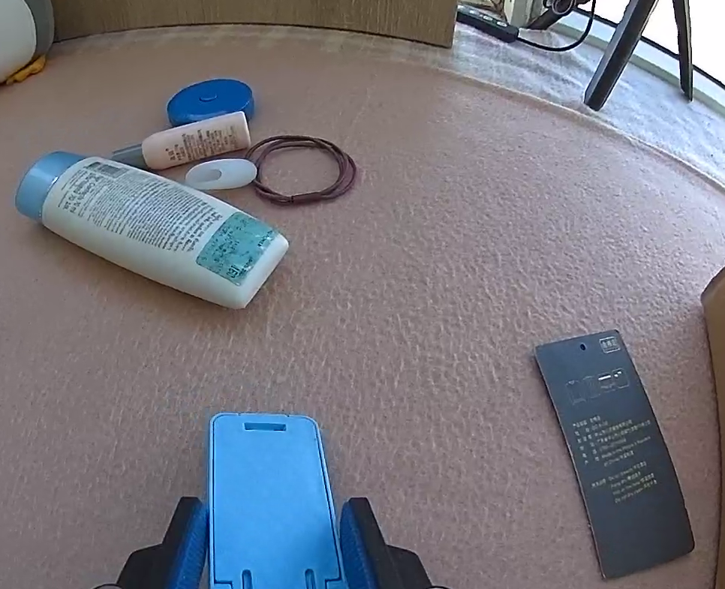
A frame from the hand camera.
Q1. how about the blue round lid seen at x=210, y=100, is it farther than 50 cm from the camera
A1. No

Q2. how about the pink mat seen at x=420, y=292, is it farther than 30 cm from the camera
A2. No

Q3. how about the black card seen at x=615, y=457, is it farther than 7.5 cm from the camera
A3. Yes

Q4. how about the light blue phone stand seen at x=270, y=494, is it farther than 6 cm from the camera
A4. Yes

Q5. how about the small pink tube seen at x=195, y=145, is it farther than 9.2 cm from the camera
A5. Yes

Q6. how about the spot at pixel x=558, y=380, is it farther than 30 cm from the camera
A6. No

